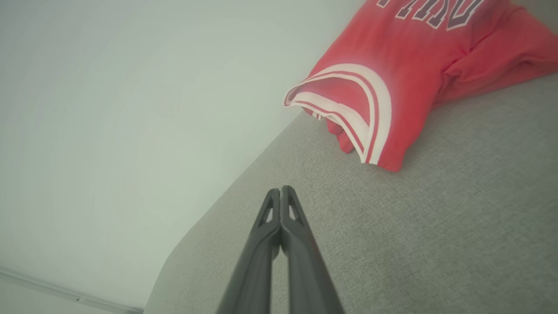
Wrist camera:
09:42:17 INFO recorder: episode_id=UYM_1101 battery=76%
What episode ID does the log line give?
UYM_1101
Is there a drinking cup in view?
No, there isn't.
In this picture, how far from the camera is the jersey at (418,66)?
19.9cm
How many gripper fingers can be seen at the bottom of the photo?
Two fingers.
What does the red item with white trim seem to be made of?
It seems to be made of fabric.
